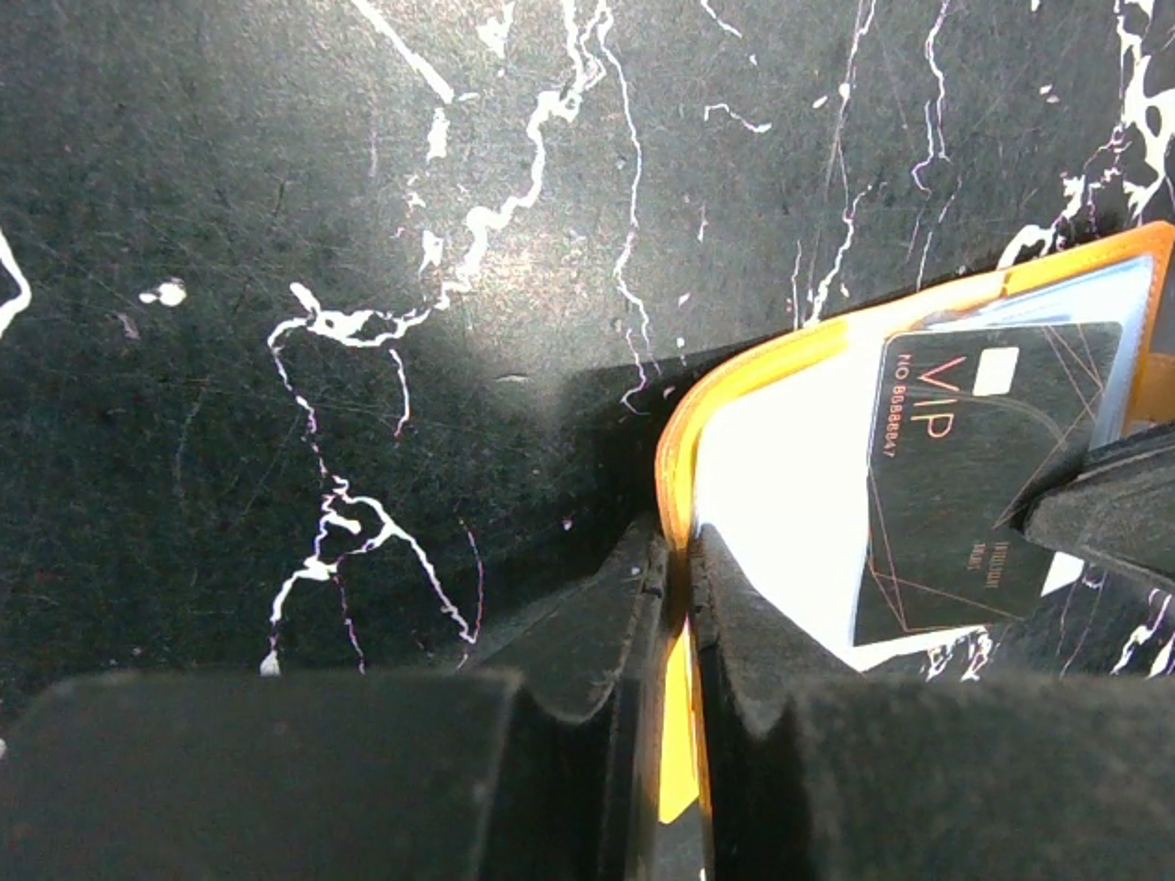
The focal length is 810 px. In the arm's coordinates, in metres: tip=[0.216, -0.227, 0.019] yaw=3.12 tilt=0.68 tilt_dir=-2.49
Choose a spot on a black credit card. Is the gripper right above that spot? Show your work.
Black credit card: at (990, 393)
Where the gripper would land: (657, 522)
Gap right in the image ≈ 0.077 m
Gap up in the image ≈ 0.014 m
Image right, in the arm's axes = (cos(yaw), sin(yaw)) = (cos(3.12), sin(3.12)) = (-1.000, 0.022)
Image up, in the arm's axes = (-sin(yaw), cos(yaw)) = (-0.022, -1.000)
Move = gap right * image right + gap up * image up = 0.077 * (-1.000, 0.022) + 0.014 * (-0.022, -1.000) = (-0.077, -0.012) m
Target = tip + move = (0.216, -0.227) + (-0.077, -0.012) = (0.139, -0.239) m
Distance to move = sqrt((-0.077)^2 + (-0.012)^2) = 0.078 m
Lined up (within 0.02 m)? 0.078 >= 0.02, so no
